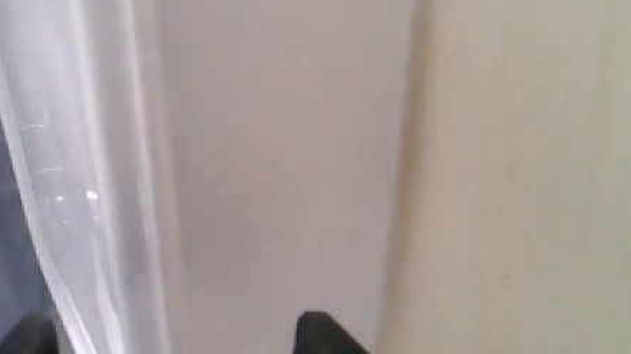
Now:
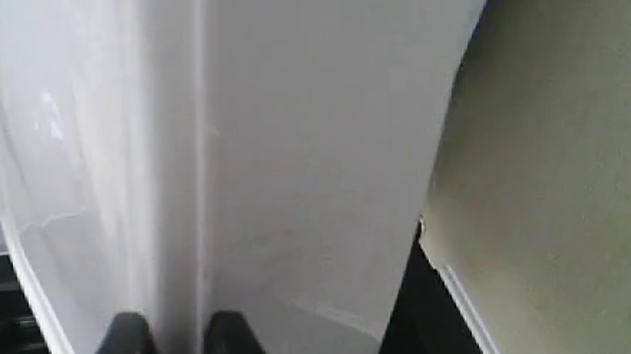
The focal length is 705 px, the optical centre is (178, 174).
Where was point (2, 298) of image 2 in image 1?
out of view
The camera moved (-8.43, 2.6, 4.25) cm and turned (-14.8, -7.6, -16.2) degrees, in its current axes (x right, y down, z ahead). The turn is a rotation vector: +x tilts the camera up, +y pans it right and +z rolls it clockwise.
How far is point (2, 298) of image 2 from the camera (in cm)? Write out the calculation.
Match in image 1: out of view, so can't triangulate
Estimated depth ≈ 29.8 cm
